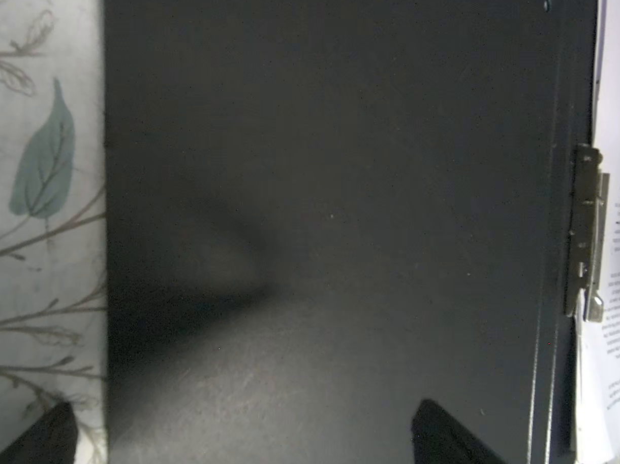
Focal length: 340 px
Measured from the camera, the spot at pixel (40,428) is 2.8in away.
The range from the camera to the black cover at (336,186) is 5.4in.
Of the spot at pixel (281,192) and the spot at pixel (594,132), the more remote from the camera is the spot at pixel (594,132).
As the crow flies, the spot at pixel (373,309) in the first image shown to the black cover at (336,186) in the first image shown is 2.1in.
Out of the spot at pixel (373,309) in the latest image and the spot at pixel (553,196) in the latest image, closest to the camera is the spot at pixel (373,309) in the latest image.
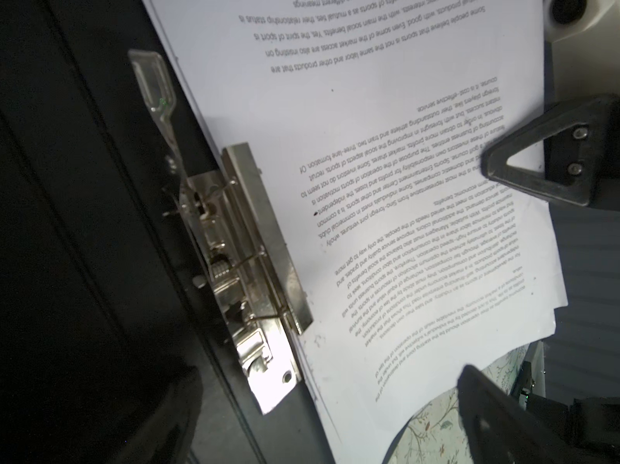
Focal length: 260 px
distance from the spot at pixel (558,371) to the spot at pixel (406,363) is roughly 29.5in
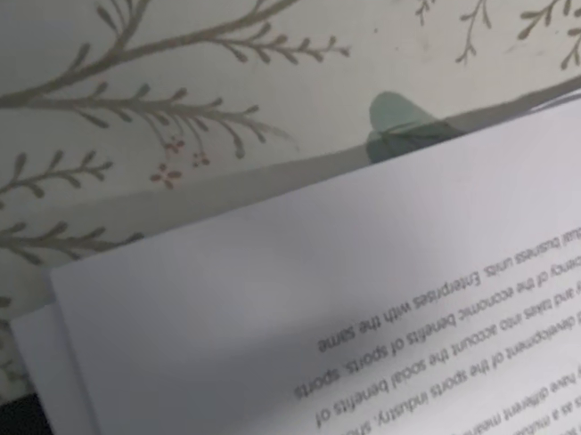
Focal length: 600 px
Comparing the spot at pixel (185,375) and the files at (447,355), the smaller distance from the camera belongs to the spot at pixel (185,375).
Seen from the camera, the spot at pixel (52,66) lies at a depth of 4.4in.
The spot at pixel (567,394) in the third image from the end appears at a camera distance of 10.1in.
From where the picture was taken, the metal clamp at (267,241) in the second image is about 3.8in away.
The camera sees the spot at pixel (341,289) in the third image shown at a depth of 5.0in.
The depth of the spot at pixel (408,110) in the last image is 5.3in.
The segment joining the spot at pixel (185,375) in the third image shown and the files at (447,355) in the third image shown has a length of 2.4in.
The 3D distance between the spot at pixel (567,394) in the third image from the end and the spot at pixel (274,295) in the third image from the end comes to 9.1in.
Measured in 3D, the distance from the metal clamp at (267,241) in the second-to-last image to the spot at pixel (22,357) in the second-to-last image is 2.7in.
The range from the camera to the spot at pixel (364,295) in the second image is 6.0in.
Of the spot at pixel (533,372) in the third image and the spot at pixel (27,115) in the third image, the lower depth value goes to the spot at pixel (27,115) in the third image.
